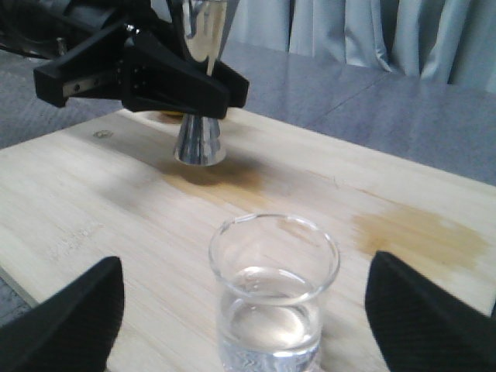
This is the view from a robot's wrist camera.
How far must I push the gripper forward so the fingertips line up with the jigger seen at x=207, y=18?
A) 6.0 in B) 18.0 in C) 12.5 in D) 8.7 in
A)
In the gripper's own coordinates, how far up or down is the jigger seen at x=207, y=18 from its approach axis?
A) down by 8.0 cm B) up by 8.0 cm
B)
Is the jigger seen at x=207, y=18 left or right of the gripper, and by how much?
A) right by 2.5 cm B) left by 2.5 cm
B)
